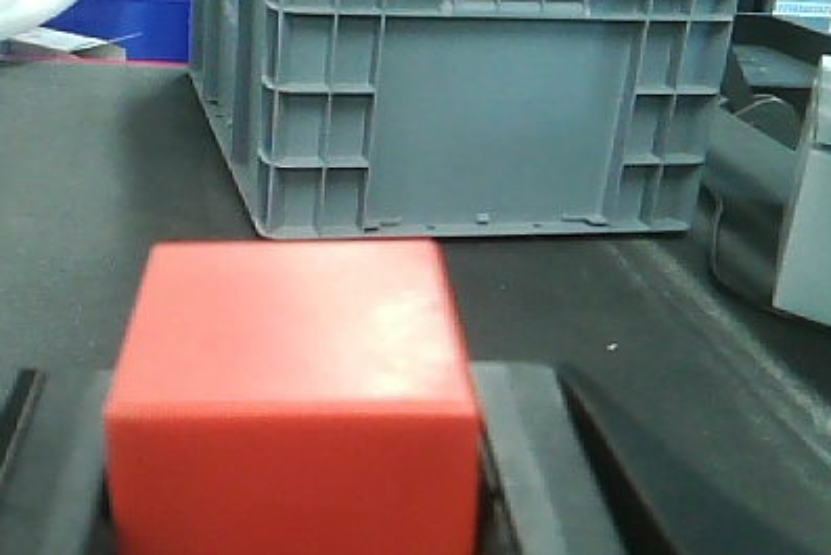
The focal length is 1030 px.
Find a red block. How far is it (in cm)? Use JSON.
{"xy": [296, 419], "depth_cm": 8.5}
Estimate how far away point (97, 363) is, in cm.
66.4
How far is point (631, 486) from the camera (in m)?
0.082
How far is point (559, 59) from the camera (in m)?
0.849
